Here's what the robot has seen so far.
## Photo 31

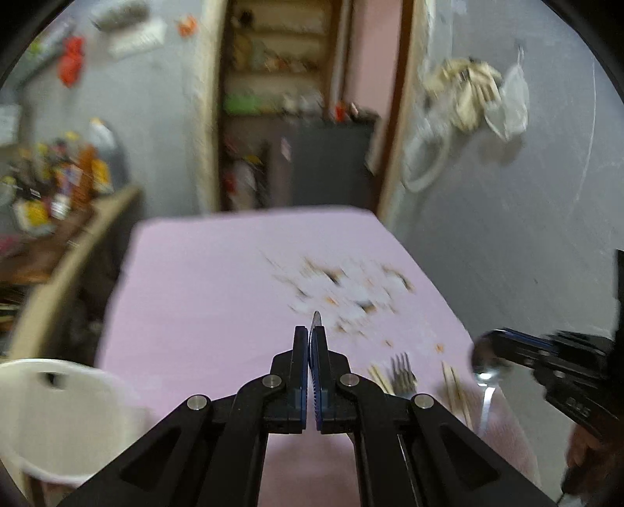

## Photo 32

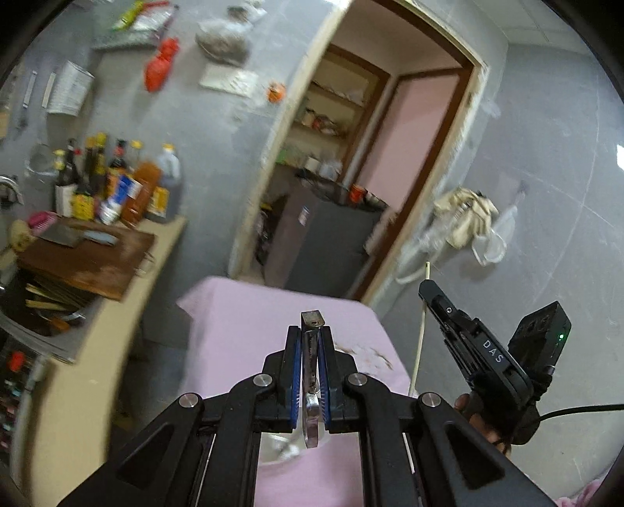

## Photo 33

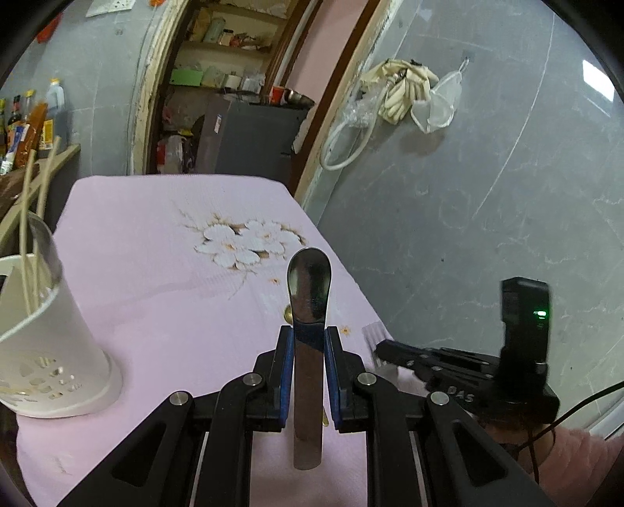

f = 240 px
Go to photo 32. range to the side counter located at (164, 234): 0.631 meters
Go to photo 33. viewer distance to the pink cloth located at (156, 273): 0.255 meters
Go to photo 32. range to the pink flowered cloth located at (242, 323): 0.485 meters
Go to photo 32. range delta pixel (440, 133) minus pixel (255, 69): 0.343 meters
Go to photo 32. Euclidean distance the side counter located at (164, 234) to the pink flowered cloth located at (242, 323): 0.400 meters
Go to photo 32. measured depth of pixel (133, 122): 0.521 meters
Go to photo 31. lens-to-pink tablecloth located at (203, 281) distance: 0.310 meters
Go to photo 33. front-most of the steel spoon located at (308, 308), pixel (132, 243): the steel spoon located at (308, 308)
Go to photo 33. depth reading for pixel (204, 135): 1.216 meters
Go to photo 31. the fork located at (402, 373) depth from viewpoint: 0.228 meters
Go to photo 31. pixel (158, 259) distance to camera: 0.325 meters
